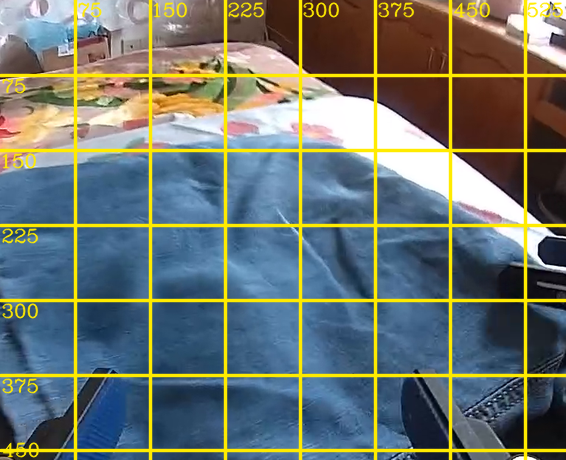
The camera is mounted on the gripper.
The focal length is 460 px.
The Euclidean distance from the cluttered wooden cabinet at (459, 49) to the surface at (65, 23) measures 154.6 cm.
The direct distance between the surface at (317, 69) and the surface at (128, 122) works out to 120.0 cm.
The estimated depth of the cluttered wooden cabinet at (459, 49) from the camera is 129.4 cm.
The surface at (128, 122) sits 95.9 cm from the camera.
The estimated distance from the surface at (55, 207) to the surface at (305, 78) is 116.9 cm.
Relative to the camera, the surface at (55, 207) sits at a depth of 21.5 cm.
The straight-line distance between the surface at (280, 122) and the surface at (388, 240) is 23.1 cm.
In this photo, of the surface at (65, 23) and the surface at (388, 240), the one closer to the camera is the surface at (388, 240).
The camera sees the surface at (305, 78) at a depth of 128.5 cm.
